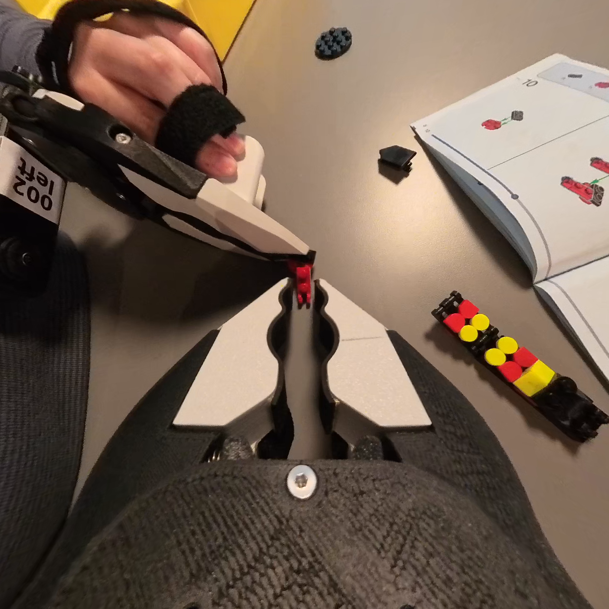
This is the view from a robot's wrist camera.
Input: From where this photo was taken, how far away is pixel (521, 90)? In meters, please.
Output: Depth: 0.165 meters.
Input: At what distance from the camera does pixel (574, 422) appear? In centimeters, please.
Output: Depth: 10.7 centimeters.
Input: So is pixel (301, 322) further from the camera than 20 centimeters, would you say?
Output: No.
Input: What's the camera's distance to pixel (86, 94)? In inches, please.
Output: The depth is 5.0 inches.
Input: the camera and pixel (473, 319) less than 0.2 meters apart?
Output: Yes.
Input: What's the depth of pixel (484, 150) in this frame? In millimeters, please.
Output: Pixel (484, 150) sits about 149 millimeters away.
